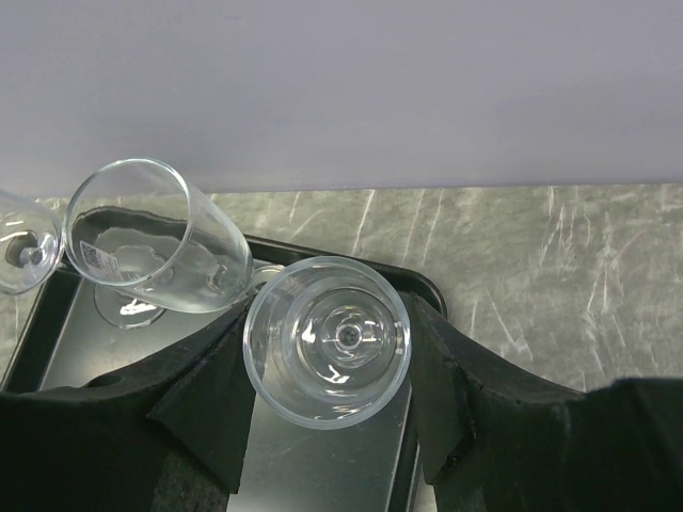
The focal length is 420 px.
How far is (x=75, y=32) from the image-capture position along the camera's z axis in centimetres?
21.1

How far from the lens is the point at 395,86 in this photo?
0.255 meters

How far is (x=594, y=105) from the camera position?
269 millimetres

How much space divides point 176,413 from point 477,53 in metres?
0.228

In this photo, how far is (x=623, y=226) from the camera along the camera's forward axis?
36.4 cm

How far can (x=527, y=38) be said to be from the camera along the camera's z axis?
0.707 ft

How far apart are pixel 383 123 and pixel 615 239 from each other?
233 millimetres

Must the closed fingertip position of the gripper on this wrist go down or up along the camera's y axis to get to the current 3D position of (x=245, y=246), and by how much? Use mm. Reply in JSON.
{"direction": "up", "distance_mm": 22}

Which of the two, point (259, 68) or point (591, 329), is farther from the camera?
point (591, 329)

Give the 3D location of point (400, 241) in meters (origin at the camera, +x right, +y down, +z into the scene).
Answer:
(0.045, -0.011, 0.373)

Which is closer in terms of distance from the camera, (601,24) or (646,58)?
(601,24)

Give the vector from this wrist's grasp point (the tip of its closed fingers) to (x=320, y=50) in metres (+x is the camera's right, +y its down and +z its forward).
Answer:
(-0.010, -0.128, 0.076)

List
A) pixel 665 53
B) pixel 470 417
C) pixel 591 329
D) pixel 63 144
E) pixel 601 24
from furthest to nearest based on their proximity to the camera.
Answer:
pixel 591 329
pixel 63 144
pixel 665 53
pixel 601 24
pixel 470 417

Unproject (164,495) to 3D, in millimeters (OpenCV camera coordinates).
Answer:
(-33, 43, 74)

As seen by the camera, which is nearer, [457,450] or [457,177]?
[457,450]

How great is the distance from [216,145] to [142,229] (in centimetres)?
16.1

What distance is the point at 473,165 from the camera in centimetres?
35.1

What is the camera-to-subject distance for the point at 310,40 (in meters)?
0.218

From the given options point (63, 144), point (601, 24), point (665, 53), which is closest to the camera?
point (601, 24)

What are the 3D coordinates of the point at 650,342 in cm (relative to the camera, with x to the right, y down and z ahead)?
(24.6, 7.3, 33.9)

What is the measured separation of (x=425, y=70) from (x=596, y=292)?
24.2 centimetres

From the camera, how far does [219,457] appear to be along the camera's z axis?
98mm

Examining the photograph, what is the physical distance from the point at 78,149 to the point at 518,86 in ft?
1.062

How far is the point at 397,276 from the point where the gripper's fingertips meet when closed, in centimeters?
20.2

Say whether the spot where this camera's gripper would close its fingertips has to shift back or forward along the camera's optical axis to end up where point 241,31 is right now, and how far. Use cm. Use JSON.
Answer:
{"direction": "forward", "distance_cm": 6.3}

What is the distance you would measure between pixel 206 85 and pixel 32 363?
0.287 m

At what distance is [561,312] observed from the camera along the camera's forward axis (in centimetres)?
35.0
